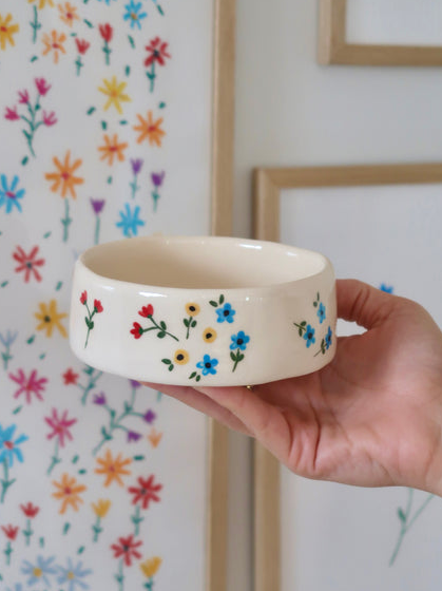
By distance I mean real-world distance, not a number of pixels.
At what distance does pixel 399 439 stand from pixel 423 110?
38 centimetres

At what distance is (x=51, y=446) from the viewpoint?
2.57 feet

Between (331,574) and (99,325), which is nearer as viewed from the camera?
(99,325)

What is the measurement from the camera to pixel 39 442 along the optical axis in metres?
0.78

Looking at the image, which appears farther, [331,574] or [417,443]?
[331,574]

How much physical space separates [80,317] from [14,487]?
322mm

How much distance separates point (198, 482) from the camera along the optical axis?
829mm

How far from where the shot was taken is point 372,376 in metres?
0.71

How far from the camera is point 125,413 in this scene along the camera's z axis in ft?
2.62

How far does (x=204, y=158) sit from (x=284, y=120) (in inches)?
3.8

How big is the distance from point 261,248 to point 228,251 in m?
0.03

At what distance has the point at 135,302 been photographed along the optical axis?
0.49 metres

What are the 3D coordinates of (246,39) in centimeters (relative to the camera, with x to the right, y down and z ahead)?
(3, -25, 79)

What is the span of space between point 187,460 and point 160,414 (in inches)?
2.4

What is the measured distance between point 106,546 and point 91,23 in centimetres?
52

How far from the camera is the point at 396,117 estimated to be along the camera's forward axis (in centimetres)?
84

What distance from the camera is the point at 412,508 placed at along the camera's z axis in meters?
0.88

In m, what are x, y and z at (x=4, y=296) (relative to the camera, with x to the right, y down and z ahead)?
(-0.21, 0.00, 0.75)

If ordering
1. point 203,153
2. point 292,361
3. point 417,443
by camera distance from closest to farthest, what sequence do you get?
1. point 292,361
2. point 417,443
3. point 203,153

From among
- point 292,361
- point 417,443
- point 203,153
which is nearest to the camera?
point 292,361

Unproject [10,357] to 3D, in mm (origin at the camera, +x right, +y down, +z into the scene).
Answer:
(-207, 61, 760)

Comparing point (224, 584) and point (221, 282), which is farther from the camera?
point (224, 584)

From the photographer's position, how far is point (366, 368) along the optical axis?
28.1 inches
